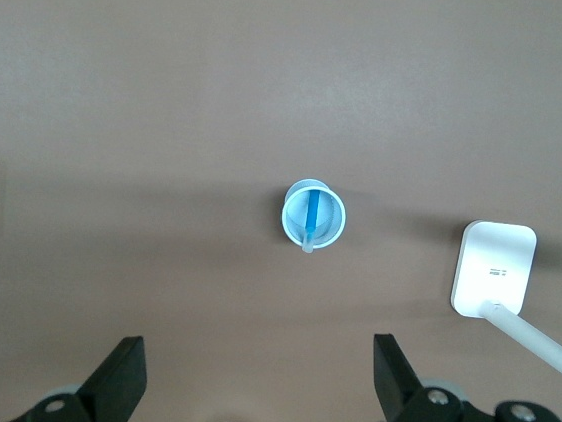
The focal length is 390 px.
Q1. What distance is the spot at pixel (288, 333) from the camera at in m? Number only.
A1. 0.685

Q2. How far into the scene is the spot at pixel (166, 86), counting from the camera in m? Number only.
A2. 0.608

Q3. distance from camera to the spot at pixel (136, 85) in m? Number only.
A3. 0.609

